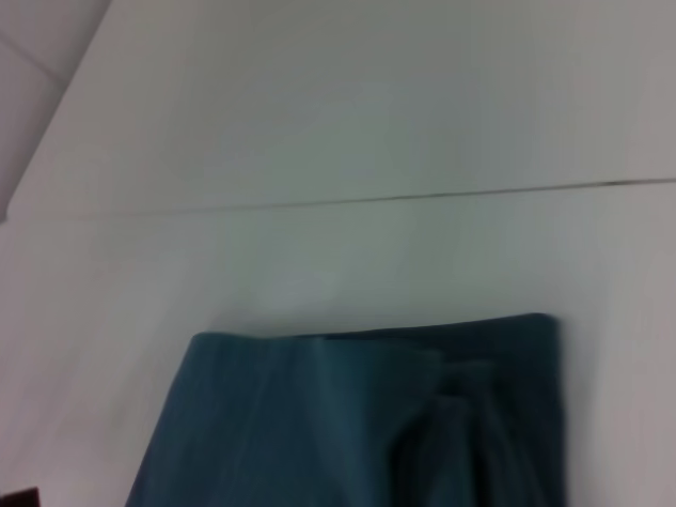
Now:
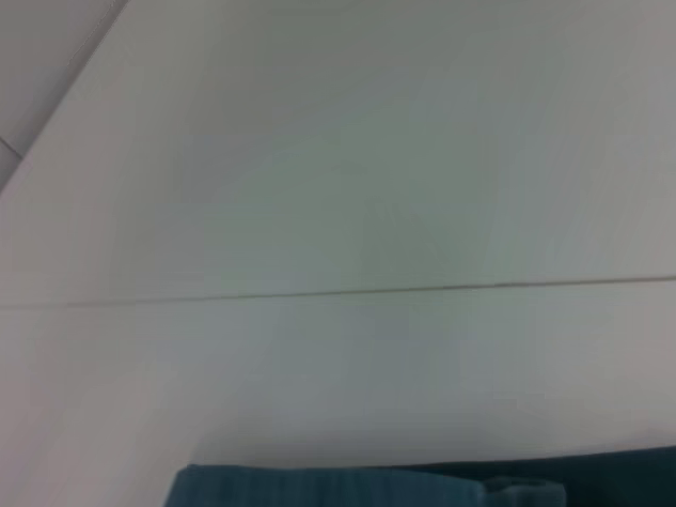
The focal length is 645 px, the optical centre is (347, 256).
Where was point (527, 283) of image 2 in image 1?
[452, 196]
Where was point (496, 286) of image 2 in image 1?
[430, 198]
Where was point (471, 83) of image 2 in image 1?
[433, 15]
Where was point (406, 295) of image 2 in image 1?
[364, 206]
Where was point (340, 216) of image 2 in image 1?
[320, 139]
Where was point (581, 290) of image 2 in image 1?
[490, 200]
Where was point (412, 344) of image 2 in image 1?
[365, 245]
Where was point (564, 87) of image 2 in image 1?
[506, 20]
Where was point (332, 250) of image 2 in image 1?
[312, 169]
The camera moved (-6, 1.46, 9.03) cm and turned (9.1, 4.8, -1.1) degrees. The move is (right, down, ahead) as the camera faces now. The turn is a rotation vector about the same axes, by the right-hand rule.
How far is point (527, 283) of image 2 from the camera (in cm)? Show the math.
Same point in image 1: (452, 196)
Lens distortion: small
Without the rotation = (452, 196) rotated by (-9.1, -4.8, 1.1) degrees = (397, 300)
Parallax in x = 397 − 527 = -130 px
Pixels from centre = 397 − 347 = 50 px
Depth = (focal length × move right − pixels from centre × move ahead) ÷ parallax = (645 × (-6) − 50 × 9.03) ÷ (-130) = (-3870 − 451.5) ÷ (-130) = -4321.5 ÷ (-130) = 33.2 cm
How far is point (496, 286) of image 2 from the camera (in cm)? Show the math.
Same point in image 1: (430, 198)
Lens distortion: small
Without the rotation = (430, 198) rotated by (-9.1, -4.8, 1.1) degrees = (375, 302)
Parallax in x = 375 − 496 = -121 px
Pixels from centre = 375 − 347 = 28 px
Depth = (focal length × move right − pixels from centre × move ahead) ÷ parallax = (645 × (-6) − 28 × 9.03) ÷ (-121) = (-3870 − 252.84) ÷ (-121) = -4122.84 ÷ (-121) = 34.1 cm
